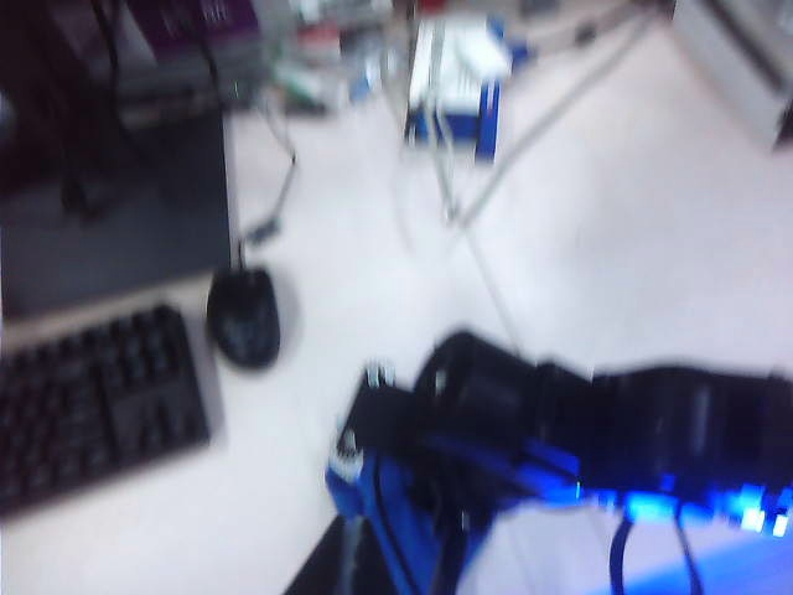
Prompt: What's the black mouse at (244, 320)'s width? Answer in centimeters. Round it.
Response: 6 centimeters.

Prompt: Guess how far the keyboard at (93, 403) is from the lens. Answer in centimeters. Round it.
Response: 47 centimeters.

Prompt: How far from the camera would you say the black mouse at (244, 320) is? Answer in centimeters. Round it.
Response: 50 centimeters.

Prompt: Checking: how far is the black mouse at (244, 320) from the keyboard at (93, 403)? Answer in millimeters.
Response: 138 millimeters.

